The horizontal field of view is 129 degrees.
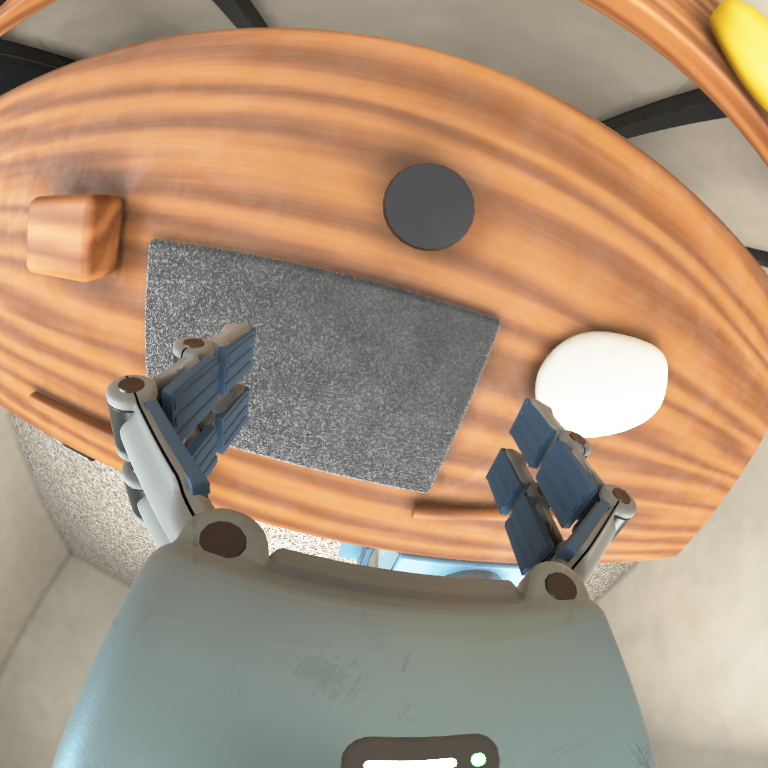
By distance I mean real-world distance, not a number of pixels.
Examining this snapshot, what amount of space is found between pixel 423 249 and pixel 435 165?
0.065 meters

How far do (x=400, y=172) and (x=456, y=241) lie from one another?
6.6 centimetres

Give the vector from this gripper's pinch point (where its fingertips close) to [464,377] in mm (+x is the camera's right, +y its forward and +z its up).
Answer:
(78, 175, 18)

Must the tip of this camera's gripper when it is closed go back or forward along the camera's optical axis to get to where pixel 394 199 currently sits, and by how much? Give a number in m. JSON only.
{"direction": "forward", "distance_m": 0.073}

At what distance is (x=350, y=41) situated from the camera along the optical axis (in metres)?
0.194

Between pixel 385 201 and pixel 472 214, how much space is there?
0.212 ft

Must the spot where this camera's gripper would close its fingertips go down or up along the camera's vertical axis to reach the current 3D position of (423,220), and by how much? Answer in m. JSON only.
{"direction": "up", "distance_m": 0.131}

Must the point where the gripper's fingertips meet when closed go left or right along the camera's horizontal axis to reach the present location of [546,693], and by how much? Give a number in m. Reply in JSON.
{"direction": "right", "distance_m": 0.024}

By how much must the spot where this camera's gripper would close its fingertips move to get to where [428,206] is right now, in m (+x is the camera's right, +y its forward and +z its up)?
(0.033, 0.074, 0.141)

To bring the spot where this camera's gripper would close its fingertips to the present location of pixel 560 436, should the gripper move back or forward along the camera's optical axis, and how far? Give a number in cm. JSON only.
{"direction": "back", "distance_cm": 3.0}

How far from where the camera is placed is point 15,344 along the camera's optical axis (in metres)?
0.316

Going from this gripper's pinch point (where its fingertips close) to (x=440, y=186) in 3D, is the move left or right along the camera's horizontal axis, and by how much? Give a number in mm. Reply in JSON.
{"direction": "right", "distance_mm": 42}

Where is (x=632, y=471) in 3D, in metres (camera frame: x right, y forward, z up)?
(0.366, 0.396, -0.129)

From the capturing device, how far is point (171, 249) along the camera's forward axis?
26.7 centimetres

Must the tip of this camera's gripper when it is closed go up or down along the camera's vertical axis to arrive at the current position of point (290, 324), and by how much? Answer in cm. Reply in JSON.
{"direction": "up", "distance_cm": 6.7}

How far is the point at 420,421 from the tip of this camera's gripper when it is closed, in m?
0.201

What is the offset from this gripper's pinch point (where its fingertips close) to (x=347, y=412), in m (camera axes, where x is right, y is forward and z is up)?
(-0.036, 0.192, -0.017)

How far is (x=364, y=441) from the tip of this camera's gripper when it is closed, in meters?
0.214

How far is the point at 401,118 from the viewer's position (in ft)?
0.757

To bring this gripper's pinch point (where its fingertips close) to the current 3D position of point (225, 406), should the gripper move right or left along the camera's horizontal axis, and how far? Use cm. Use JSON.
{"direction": "left", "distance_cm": 6.2}
